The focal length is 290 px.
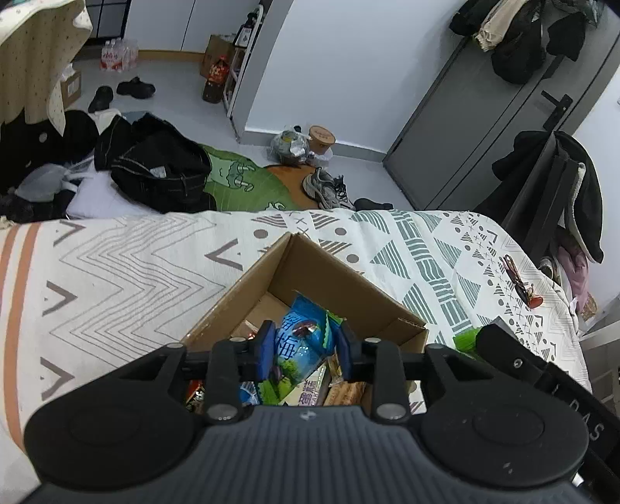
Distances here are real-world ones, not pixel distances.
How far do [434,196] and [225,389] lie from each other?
5.227 feet

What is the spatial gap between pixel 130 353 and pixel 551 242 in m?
1.162

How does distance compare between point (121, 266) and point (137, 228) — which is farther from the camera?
point (137, 228)

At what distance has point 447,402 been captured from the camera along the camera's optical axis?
5.9 centimetres

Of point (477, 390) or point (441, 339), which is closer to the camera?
point (477, 390)

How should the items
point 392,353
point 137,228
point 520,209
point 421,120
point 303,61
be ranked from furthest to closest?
point 421,120, point 303,61, point 520,209, point 137,228, point 392,353

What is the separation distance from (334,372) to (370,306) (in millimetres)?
71

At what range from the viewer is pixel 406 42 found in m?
1.044

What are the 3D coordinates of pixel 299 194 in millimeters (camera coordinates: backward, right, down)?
(-1176, -30, -262)

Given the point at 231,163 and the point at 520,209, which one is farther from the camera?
the point at 231,163

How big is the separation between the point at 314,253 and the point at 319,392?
0.409 ft

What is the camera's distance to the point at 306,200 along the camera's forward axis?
1.162 metres

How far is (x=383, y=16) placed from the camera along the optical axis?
905 millimetres

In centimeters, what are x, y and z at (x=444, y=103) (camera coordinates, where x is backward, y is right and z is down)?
(-128.9, 75.6, -84.8)

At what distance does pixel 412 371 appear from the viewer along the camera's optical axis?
0.094 meters

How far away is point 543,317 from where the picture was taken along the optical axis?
52.6 centimetres

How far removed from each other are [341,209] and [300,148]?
33.87 inches

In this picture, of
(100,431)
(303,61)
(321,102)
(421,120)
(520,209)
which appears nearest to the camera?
(100,431)

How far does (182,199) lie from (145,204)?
112mm

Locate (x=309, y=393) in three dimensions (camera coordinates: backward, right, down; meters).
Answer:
(-0.228, 0.002, 0.117)

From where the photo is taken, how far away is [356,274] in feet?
0.833

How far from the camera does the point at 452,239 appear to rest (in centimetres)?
54.1

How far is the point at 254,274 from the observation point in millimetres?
221
